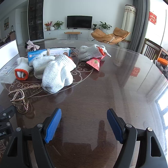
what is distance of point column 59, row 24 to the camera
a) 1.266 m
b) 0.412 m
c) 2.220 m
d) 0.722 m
c)
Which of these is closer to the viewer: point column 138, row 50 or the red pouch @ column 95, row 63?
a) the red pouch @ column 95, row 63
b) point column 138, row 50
a)
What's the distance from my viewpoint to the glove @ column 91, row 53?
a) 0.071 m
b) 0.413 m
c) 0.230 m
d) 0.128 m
c)
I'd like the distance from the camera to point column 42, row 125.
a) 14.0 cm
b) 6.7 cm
b)
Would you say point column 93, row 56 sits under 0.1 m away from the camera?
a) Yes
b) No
b)
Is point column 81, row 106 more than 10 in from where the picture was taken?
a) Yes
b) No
b)
